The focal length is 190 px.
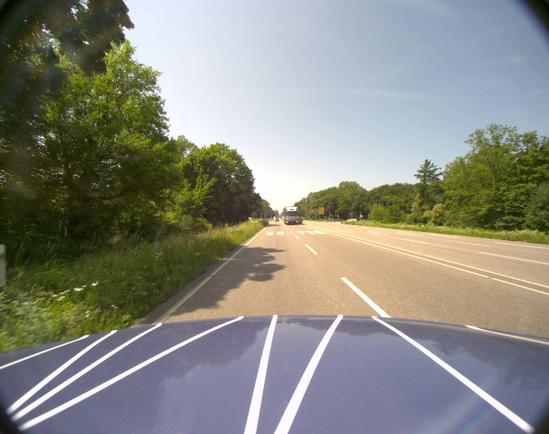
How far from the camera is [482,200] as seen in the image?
29.1 meters

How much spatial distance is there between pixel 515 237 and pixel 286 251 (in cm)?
2120

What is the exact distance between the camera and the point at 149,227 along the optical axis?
16.5 metres

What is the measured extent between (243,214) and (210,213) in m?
19.8

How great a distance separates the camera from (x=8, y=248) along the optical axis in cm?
748

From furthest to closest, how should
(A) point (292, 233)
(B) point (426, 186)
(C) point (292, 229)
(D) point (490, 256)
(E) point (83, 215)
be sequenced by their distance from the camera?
(B) point (426, 186)
(C) point (292, 229)
(A) point (292, 233)
(E) point (83, 215)
(D) point (490, 256)

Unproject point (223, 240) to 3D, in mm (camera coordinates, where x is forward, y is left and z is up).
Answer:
(10091, 2699, -1105)

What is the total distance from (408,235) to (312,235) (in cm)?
1143

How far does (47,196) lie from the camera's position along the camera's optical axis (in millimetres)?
9309

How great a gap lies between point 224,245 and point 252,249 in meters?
2.03

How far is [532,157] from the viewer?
78.4 ft

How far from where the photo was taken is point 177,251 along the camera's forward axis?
651 cm

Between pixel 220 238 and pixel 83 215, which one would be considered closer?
pixel 220 238

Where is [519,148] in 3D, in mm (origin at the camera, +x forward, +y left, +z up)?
(25791, -32640, 9410)

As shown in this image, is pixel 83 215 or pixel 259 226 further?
pixel 259 226

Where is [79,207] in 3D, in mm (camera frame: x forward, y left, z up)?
(10375, 10532, 629)

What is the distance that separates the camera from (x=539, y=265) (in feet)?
23.4

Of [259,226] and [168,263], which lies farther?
[259,226]

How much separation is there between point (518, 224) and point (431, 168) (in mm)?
45787

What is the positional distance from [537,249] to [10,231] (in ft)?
95.2

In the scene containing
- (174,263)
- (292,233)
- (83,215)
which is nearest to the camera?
(174,263)

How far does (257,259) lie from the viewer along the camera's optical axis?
7.78 meters

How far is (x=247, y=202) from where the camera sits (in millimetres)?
36238
